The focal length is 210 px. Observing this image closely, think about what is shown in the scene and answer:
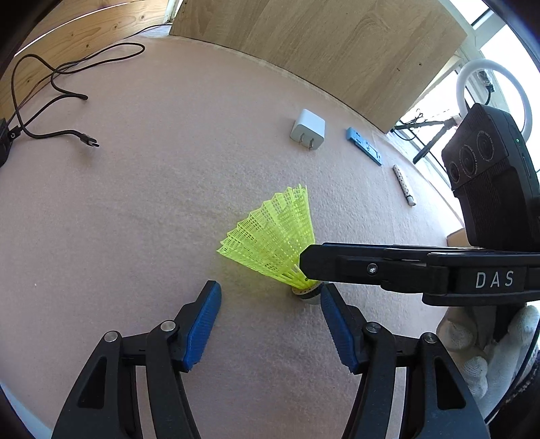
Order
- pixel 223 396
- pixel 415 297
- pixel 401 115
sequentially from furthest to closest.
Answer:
pixel 401 115 → pixel 415 297 → pixel 223 396

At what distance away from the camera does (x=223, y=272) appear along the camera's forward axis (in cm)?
13.1

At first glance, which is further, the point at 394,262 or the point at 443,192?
the point at 443,192

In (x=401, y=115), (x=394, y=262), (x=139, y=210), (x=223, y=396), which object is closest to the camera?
(x=394, y=262)

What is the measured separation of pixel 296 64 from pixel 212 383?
48.6cm

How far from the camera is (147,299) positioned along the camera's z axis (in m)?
0.10

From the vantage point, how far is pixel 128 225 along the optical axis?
0.374 feet

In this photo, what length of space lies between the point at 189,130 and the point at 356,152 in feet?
0.78

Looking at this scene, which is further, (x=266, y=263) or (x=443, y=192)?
(x=443, y=192)

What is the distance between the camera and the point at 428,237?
29.6 centimetres

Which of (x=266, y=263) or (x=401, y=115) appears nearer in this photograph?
(x=266, y=263)

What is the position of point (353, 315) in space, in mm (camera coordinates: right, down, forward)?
(36, 37, 81)

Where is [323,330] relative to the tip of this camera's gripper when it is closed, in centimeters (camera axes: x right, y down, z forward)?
(4.1, 4.3, 1.3)

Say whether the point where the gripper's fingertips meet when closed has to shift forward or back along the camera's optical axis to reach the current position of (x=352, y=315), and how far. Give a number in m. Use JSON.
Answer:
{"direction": "back", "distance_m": 0.049}

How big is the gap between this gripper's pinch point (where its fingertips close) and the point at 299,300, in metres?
0.03

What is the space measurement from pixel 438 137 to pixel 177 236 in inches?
24.62

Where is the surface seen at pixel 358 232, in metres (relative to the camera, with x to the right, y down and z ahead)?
(0.092, 0.002, 0.206)

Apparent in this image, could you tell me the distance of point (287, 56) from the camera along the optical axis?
0.30m

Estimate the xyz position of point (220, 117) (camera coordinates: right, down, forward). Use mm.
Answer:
(-53, -117, 189)

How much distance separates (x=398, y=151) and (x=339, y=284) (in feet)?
1.33

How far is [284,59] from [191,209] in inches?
14.78

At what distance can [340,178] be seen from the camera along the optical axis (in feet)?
0.75

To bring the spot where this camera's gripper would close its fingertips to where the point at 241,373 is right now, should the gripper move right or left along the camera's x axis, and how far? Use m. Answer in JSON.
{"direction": "left", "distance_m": 0.018}

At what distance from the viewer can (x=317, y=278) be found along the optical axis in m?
0.10

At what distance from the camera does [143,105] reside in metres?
0.15

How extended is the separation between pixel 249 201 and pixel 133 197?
0.294 ft

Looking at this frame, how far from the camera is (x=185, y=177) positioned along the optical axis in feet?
0.48
